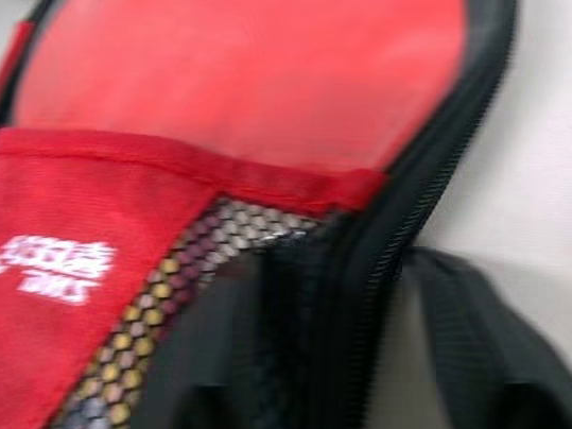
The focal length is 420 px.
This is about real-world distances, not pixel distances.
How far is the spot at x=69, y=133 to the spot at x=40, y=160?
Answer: 1.4cm
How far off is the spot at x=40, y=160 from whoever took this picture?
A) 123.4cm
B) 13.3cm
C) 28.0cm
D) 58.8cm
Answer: B
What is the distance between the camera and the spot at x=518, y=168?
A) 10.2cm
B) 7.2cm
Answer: A
